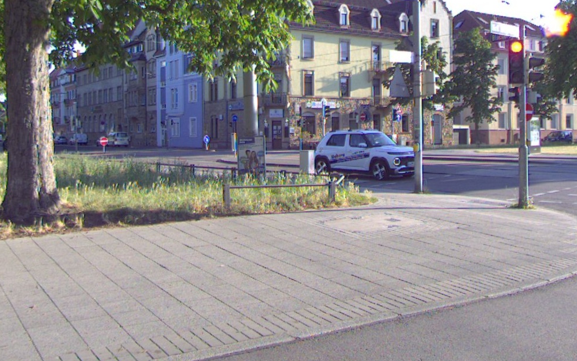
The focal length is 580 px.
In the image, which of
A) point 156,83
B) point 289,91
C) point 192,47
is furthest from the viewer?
point 156,83

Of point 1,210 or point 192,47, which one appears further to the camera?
point 192,47

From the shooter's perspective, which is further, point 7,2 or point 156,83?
point 156,83

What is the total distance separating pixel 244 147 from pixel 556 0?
185 feet

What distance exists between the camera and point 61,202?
800 cm

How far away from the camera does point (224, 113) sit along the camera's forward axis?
202 ft

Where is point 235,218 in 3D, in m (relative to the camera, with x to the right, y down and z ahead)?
(-0.76, 0.51, 8.26)

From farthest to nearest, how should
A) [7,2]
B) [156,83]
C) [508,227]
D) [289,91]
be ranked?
[156,83] > [289,91] > [508,227] > [7,2]

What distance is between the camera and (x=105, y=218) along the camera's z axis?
7.94 metres

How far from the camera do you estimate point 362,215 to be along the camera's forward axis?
8.76 metres

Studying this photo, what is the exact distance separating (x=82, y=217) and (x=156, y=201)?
1326 mm

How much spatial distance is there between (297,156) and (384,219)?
574 cm

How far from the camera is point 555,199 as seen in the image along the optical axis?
12.3 m

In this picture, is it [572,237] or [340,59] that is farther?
[340,59]

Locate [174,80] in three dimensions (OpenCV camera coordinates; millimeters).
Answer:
(-14101, -11837, 70087)

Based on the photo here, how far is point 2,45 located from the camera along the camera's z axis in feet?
24.6

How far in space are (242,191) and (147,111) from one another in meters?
71.0

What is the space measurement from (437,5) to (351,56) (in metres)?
14.4

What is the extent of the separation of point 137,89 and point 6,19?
73.7 meters

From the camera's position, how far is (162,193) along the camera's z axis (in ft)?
32.4

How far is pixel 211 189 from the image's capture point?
11.1 meters

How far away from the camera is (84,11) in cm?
898

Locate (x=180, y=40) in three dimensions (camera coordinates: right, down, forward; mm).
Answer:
(-2345, -2927, 12312)
